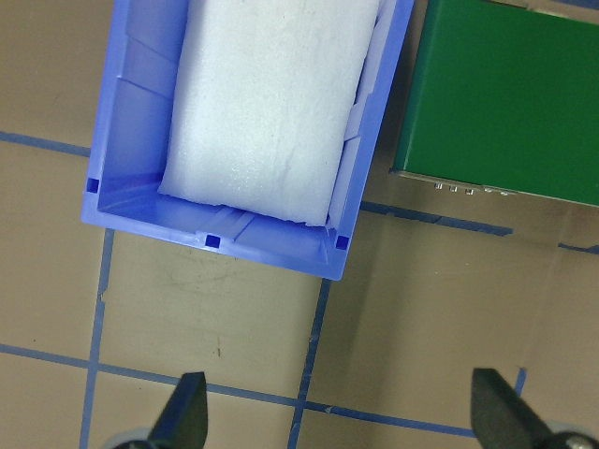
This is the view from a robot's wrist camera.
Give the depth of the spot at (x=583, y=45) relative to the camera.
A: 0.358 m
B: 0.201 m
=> A
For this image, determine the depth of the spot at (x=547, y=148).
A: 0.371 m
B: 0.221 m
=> A
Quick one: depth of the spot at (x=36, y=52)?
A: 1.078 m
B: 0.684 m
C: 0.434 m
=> C
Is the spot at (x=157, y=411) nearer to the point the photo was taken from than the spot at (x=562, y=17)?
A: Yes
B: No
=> B
